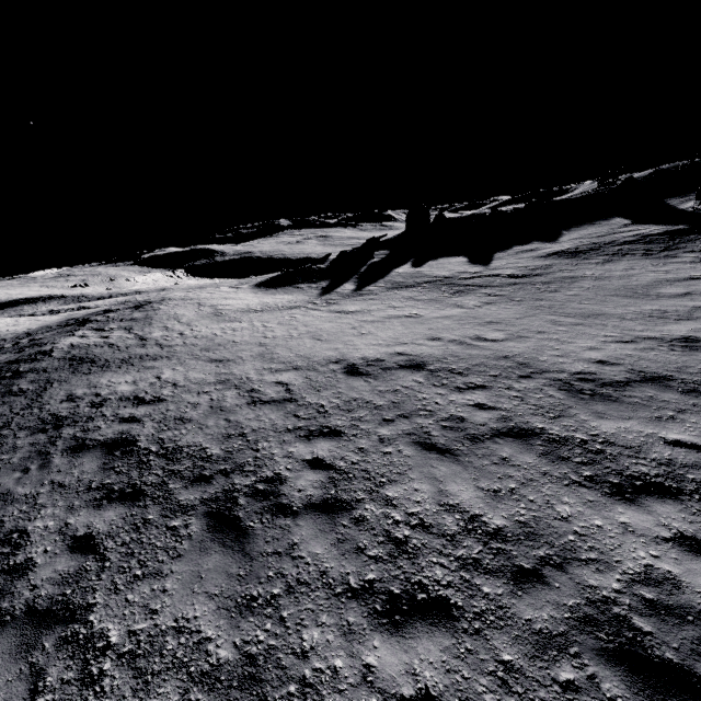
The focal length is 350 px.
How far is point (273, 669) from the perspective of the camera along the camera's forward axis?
4023 millimetres

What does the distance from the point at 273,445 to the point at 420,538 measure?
3.82m

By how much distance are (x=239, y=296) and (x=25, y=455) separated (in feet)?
63.2

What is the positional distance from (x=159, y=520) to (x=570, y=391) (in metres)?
9.23

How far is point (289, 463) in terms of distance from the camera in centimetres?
720

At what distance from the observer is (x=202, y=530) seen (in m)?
5.89

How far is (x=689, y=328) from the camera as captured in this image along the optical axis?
1096 cm

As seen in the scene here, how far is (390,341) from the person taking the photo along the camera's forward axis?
13414 millimetres

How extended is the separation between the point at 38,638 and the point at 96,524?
1.84m

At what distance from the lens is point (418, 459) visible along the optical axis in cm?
693

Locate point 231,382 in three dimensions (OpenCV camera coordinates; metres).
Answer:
(-3.78, 1.03, 11.14)

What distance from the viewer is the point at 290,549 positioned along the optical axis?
5.39 metres

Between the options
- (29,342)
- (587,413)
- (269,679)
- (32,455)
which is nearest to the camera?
(269,679)

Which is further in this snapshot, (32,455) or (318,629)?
(32,455)

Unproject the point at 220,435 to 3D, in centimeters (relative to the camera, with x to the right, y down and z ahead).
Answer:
(-310, 203, 838)

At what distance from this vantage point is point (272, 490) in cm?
655

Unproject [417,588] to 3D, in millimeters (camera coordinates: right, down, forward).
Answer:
(896, 3170, 4664)

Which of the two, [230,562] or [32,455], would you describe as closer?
[230,562]

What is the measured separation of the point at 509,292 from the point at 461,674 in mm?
17475

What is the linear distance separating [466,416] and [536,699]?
4.97m

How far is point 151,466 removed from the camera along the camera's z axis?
24.8 ft

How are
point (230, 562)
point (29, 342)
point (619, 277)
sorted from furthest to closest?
point (29, 342) > point (619, 277) > point (230, 562)

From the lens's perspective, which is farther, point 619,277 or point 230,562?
point 619,277
